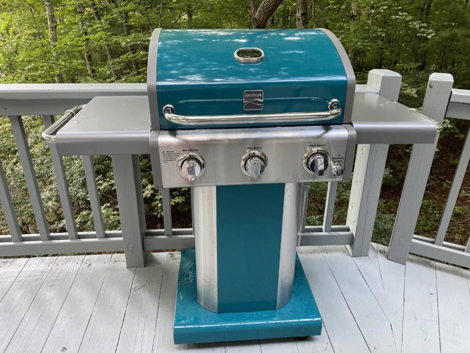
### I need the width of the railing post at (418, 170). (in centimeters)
8.4 centimeters

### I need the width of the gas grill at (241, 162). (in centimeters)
119.5 centimeters

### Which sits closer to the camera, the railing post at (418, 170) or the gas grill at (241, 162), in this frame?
the gas grill

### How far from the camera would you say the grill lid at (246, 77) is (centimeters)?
132.9 centimeters

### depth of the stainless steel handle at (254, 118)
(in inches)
52.4 inches

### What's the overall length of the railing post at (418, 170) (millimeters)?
847 millimeters

